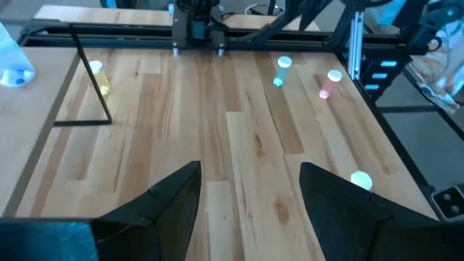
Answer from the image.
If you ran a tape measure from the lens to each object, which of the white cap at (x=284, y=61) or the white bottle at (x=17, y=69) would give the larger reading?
The white cap.
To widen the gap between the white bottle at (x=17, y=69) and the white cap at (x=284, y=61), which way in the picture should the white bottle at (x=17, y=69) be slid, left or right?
Left.
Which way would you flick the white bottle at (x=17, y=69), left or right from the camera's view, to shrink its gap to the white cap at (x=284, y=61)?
Right.
